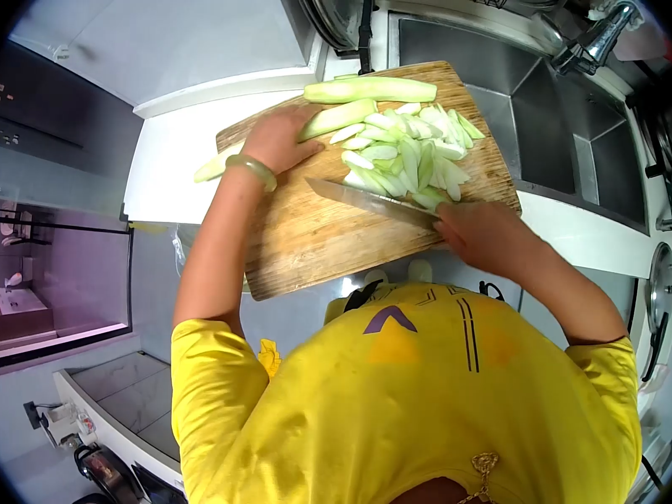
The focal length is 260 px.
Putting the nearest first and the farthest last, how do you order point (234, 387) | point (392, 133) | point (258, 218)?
point (234, 387) → point (392, 133) → point (258, 218)

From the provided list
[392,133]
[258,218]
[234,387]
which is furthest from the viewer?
[258,218]

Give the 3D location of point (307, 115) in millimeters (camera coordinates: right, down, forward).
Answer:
(-39, -180, 307)

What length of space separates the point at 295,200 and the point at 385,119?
175 mm

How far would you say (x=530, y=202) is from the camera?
33.7cm

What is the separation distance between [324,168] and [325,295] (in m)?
0.963

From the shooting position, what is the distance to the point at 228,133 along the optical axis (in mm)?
392

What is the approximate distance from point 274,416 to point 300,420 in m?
0.021

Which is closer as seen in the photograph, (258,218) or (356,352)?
(356,352)

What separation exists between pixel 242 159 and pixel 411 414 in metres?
0.301

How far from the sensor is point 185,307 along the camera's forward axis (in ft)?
0.806

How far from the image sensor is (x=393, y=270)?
4.466 feet

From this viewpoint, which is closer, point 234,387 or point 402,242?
point 234,387

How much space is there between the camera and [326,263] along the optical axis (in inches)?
14.32

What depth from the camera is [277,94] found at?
16.17 inches

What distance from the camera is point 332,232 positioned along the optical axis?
0.363 meters

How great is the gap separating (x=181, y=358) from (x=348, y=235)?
0.261m

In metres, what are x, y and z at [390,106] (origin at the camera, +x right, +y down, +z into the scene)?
(0.085, -0.229, 0.354)

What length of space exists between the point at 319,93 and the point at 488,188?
29.1 centimetres

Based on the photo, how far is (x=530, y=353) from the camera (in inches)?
6.69

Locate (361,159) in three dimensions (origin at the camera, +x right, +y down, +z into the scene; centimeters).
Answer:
(3.4, -12.7, 33.7)

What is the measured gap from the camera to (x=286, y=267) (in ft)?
1.214

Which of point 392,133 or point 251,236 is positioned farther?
point 251,236
